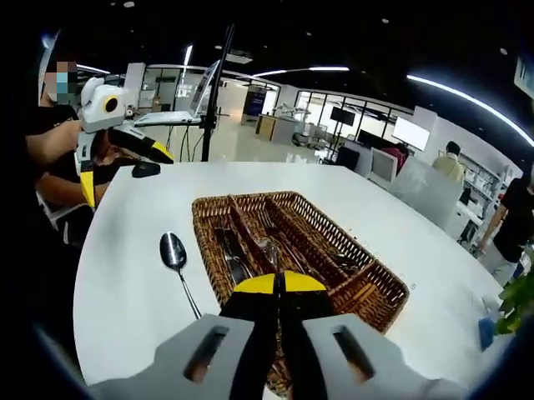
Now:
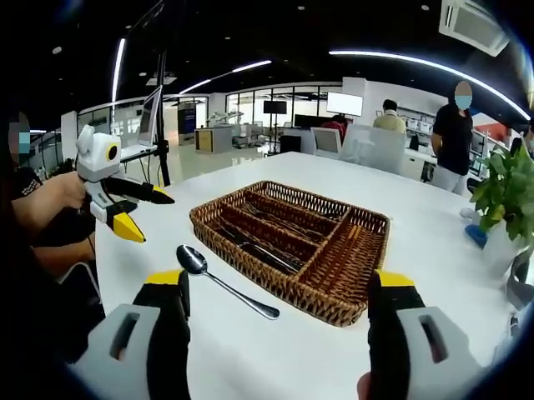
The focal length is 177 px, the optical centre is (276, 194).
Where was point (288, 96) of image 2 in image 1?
[358, 109]
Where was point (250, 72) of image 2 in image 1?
[326, 75]
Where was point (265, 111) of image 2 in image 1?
[332, 117]
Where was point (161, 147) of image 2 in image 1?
[207, 122]
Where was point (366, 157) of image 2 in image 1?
[415, 197]
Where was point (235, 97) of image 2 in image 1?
[307, 94]
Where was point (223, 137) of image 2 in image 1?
[285, 129]
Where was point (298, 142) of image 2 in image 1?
[355, 158]
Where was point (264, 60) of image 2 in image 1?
[342, 66]
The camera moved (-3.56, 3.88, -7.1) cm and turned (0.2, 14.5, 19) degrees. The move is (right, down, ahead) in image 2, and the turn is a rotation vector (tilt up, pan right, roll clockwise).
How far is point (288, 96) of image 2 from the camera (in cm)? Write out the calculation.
In image 1: (358, 109)
Lens distortion: too large to triangulate
Depth ≈ 507.3 cm
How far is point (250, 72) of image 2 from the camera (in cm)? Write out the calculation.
In image 1: (326, 75)
Lens distortion: too large to triangulate
Depth ≈ 446.6 cm
